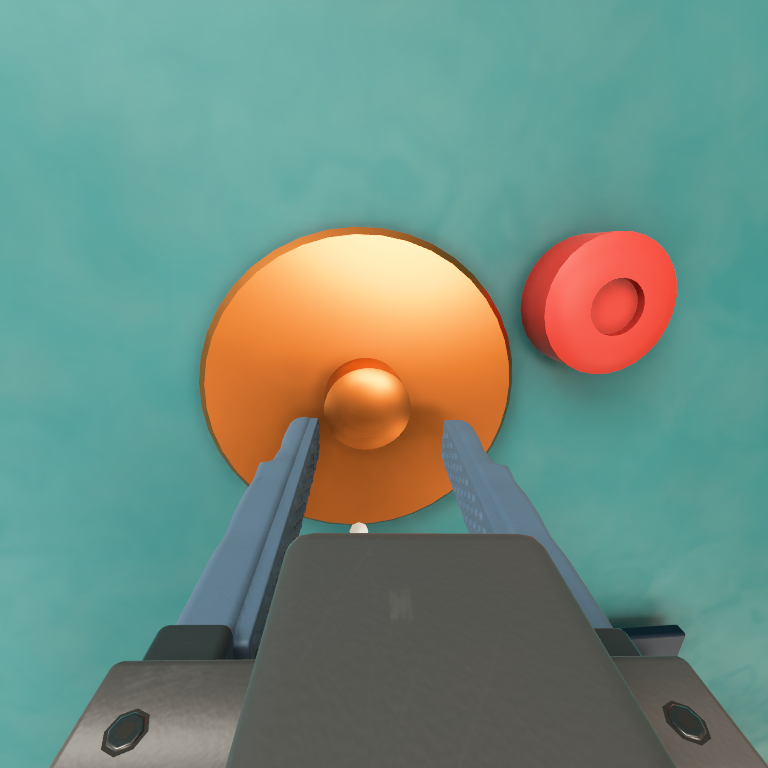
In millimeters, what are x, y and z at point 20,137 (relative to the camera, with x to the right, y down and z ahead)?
(-130, -88, 143)

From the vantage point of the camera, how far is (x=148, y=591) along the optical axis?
0.208 metres

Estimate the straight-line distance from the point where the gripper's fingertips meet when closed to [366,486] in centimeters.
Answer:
4.1

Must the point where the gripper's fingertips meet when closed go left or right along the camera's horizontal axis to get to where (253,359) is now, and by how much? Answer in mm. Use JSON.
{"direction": "left", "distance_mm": 54}

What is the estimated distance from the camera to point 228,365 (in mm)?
169

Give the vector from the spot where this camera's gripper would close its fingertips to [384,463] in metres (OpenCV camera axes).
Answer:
(0.001, 0.016, 0.026)

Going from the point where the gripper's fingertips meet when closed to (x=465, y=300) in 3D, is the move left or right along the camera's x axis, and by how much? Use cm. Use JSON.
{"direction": "right", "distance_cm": 3.7}

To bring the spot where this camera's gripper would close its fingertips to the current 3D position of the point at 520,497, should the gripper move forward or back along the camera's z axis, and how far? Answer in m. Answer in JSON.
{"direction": "back", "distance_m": 0.055}

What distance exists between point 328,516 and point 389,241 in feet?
0.435

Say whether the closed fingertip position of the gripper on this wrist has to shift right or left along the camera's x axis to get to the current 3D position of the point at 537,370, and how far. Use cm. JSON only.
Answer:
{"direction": "right", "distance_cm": 7.7}

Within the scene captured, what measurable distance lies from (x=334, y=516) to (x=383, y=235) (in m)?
0.134

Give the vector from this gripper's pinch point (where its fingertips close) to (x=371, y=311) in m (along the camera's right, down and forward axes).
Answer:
(-0.004, -0.053, 0.003)

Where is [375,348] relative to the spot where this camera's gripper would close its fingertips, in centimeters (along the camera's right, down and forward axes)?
(-0.3, -3.8, 0.7)

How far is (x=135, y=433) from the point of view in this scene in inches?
7.14

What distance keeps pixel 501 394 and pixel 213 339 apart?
0.431 ft

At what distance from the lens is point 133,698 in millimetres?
50

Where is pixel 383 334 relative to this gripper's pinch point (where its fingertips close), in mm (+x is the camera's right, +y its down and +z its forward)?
(1, -44, 6)

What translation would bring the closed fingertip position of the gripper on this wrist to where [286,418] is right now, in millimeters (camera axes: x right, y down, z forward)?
(-43, -7, 12)

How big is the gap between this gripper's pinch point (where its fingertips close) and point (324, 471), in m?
0.041

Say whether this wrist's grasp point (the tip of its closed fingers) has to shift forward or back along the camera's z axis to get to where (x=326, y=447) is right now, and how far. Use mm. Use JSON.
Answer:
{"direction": "forward", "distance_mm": 19}
